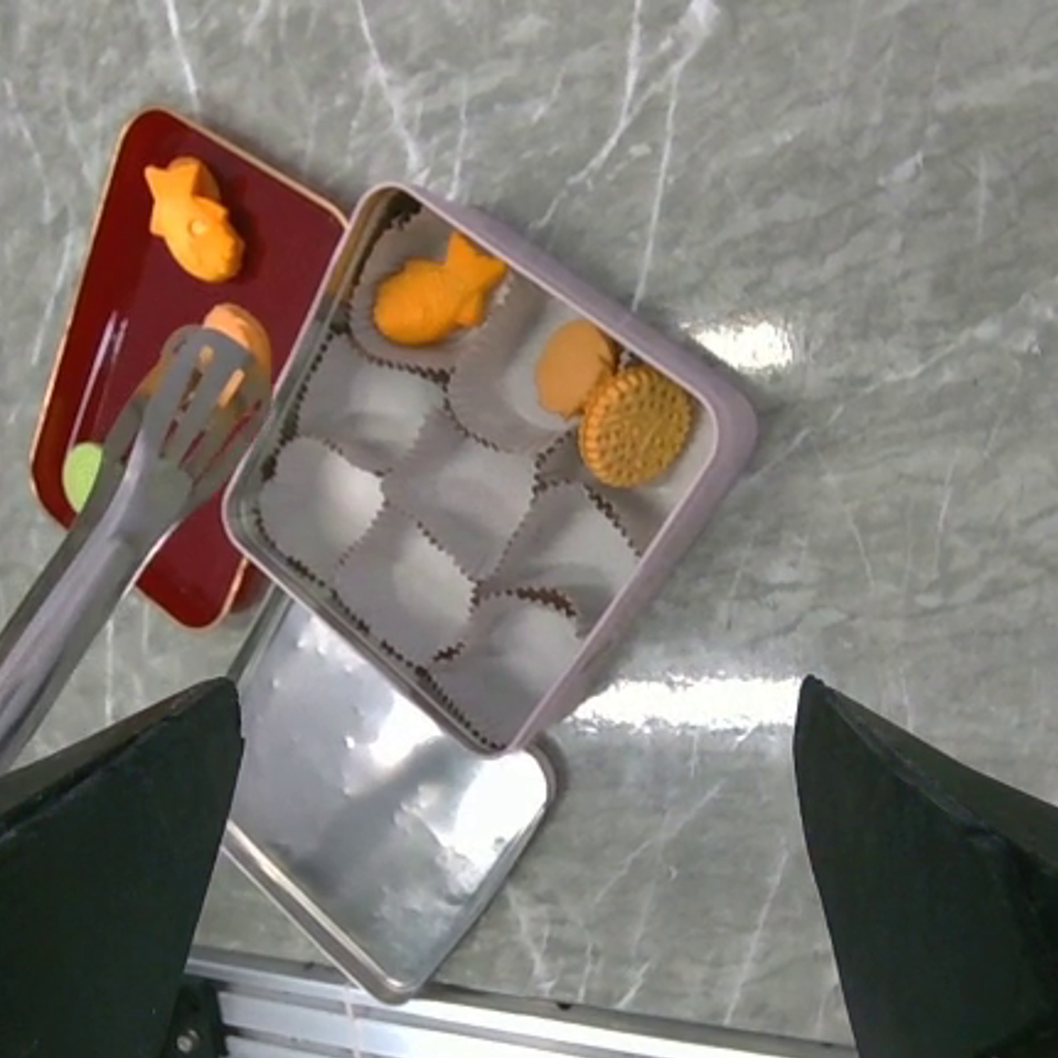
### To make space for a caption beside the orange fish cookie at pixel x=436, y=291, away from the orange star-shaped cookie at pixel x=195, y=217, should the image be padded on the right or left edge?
right

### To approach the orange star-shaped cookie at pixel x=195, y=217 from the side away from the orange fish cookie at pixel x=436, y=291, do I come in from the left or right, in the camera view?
left

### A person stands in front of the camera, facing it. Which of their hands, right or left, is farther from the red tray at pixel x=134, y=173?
left

